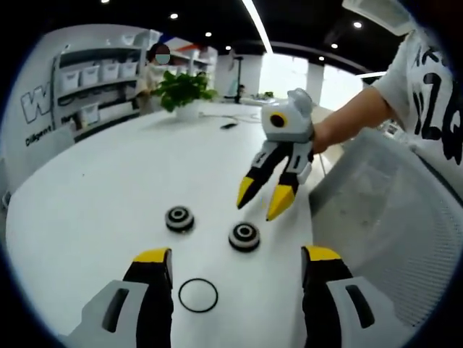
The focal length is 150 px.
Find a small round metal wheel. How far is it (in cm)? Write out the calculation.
Position in the image: (244, 235)
Opposite edges: (228, 237), (259, 237)
Apparent size = 259 - 228 = 31 px
Actual size ≈ 3.9 cm
Distance = focal length × actual size / apparent size = 150 × 3.9 / 31 = 18.9 cm
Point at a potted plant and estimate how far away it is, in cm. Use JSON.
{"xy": [181, 92], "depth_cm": 67.5}
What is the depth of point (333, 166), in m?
0.269
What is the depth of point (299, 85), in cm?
410.2
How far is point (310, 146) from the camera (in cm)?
20.6
